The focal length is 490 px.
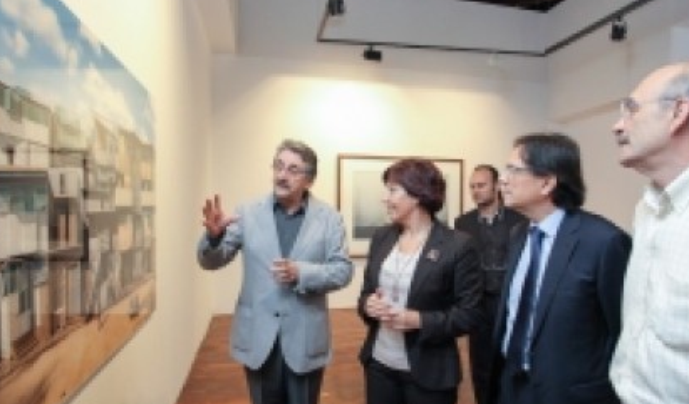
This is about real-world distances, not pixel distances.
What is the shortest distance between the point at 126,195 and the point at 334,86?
5106 millimetres

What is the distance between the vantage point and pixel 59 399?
1.37 metres

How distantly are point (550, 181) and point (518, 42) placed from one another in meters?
6.77

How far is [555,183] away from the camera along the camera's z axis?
63.8 inches

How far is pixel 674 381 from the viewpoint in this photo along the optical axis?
1.12 m

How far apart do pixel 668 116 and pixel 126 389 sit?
7.34ft

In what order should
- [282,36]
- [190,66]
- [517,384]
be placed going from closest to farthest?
[517,384] → [190,66] → [282,36]

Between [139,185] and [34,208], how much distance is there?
3.83 ft

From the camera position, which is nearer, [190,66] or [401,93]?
[190,66]

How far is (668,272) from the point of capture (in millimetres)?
1169

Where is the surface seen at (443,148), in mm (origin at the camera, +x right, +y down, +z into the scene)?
(1485, -795, 7332)

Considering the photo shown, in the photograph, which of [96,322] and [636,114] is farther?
[96,322]

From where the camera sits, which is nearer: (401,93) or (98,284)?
(98,284)

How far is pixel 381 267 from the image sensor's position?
6.62ft

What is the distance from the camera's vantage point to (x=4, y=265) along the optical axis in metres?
1.10

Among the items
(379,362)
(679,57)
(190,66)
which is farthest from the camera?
(679,57)

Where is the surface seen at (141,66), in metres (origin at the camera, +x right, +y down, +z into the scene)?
(-1.00, -0.67, 2.46)

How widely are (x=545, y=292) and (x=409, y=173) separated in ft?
2.33

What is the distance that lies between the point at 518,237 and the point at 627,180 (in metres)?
5.29

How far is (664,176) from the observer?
1272 millimetres

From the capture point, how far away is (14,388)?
3.68ft

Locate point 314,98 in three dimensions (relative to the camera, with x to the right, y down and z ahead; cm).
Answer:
(-41, -144, 687)

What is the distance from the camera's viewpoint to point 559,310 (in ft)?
4.88
